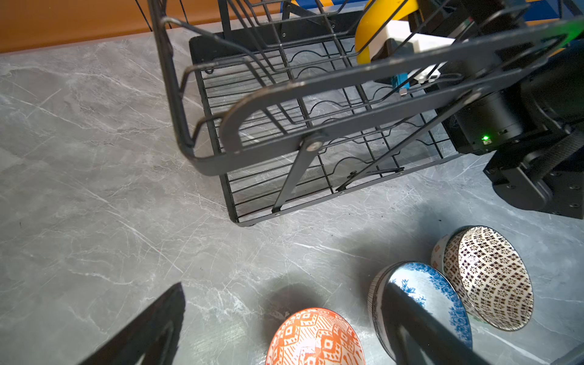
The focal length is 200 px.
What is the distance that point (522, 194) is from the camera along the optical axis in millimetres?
217

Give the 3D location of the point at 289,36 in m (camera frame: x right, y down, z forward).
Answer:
(0.007, -0.237, 0.364)

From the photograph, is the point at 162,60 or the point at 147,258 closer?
the point at 162,60

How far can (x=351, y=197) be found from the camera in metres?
0.348

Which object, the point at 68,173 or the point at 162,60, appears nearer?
the point at 162,60

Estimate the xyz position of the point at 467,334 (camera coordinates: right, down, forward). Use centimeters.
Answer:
(21.6, 17.3, 24.3)

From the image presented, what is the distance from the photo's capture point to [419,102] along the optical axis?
0.105 meters

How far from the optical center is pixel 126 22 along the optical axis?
39.1 centimetres

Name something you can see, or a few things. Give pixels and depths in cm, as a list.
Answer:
- desk (95,189): 30.7 cm

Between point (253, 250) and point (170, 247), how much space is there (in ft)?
0.391

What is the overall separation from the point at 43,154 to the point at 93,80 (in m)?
0.135

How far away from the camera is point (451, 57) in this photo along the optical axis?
0.082 metres

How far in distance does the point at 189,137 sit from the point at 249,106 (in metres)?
0.038

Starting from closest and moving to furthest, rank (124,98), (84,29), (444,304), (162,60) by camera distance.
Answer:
1. (162,60)
2. (444,304)
3. (124,98)
4. (84,29)

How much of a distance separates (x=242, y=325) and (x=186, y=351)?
0.247ft

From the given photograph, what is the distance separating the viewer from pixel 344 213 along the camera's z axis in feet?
1.115

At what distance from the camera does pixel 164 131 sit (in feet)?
1.123

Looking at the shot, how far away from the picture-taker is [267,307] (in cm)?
29.2
